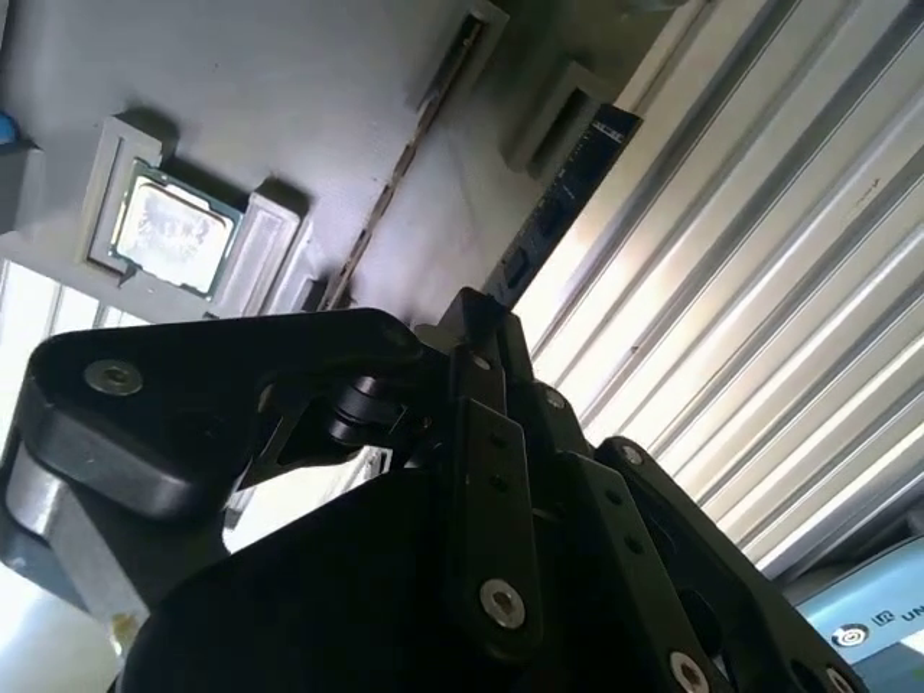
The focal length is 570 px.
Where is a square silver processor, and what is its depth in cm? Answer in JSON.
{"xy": [171, 234], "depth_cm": 19.1}
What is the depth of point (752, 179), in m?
0.204
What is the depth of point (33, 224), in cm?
20.0
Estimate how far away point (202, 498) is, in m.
0.068
